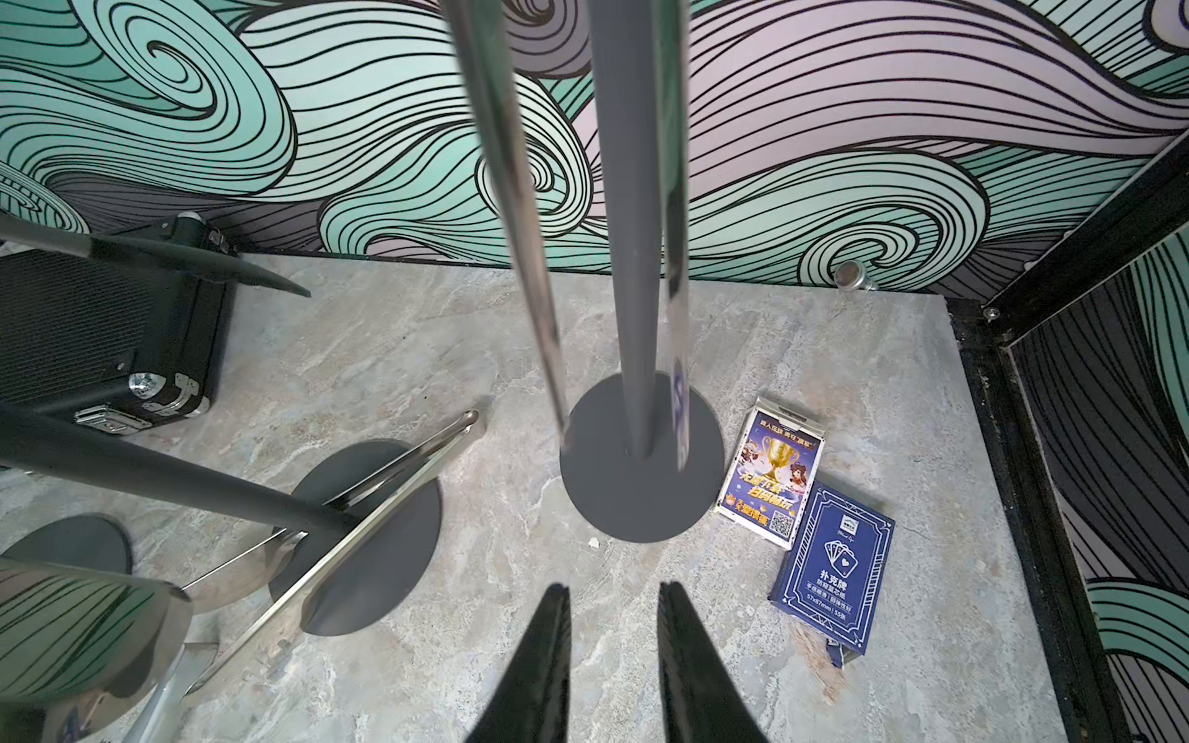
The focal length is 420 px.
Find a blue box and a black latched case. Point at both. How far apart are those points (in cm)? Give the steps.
Blue box: at (831, 571), depth ≈ 30.1 cm
Black latched case: at (109, 334), depth ≈ 37.3 cm
Gap across the image ≈ 62.9 cm
Depth gap = 37.3 - 30.1 = 7.2 cm
Distance = √(gap across the image² + depth gap²) = √(62.9² + 7.2²) = 63.3 cm
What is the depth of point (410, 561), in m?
0.331
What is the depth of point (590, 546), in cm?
33.1
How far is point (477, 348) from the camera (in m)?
0.420
